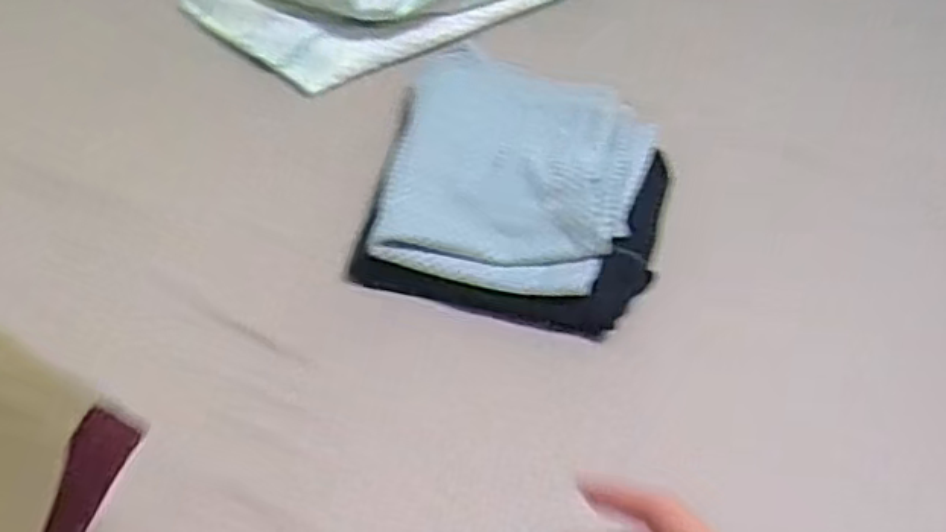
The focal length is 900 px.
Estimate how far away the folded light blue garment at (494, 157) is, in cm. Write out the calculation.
Edge pixels: (389, 157), (630, 229)
True span ≈ 20.7 cm
Apparent span = √((630 - 389)² + (229 - 157)²) = 252 px
Distance = focal length × true span / apparent span = 900 × 20.7 / 252 = 73.9 cm
